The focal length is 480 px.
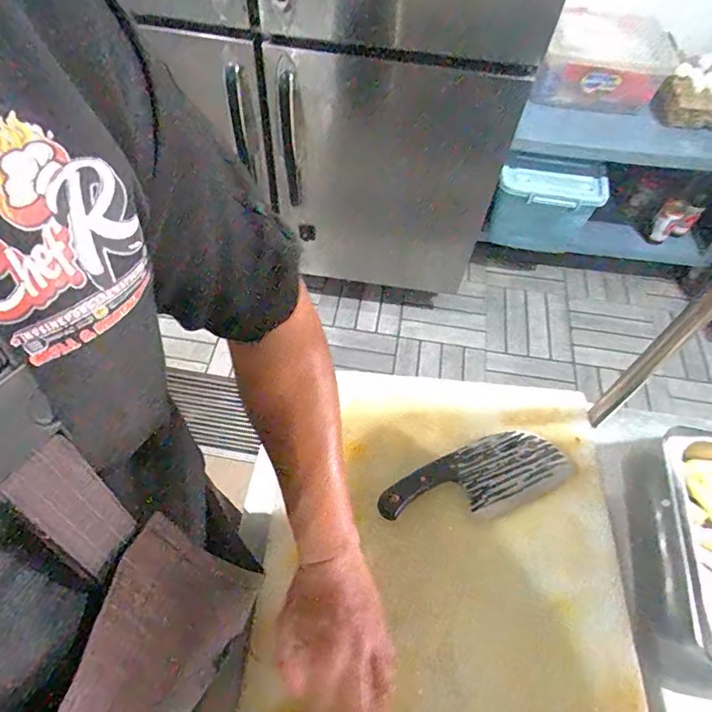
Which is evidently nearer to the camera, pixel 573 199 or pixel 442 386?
pixel 442 386

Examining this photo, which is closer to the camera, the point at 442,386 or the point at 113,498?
the point at 113,498

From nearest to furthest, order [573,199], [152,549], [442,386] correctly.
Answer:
[152,549], [442,386], [573,199]

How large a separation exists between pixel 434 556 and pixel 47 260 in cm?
50.2

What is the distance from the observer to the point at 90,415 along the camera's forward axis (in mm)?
184

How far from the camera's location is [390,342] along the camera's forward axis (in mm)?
1745

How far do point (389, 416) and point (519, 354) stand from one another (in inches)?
47.43

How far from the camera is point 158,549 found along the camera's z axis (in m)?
0.22

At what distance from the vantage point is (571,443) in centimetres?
62.4

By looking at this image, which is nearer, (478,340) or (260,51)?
(260,51)

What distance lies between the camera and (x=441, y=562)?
1.776 ft

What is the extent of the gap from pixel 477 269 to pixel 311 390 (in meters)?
1.66

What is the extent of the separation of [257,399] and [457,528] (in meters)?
0.29

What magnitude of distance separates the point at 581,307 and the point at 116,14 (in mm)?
2104

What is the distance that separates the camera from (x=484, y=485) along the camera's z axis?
585 mm

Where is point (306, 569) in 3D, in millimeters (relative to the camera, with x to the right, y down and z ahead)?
(-46, 197, 443)

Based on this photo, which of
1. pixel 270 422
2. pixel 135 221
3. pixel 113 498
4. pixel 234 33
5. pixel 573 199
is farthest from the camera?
pixel 573 199

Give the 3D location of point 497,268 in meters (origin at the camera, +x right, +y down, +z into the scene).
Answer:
(0.574, -0.356, 1.947)

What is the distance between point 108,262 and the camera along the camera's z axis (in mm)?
175

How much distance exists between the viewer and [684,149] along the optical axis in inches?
66.84

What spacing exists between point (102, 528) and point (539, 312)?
6.083 ft

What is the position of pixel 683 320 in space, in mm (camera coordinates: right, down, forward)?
(341, -37, 500)

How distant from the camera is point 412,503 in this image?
1.878ft
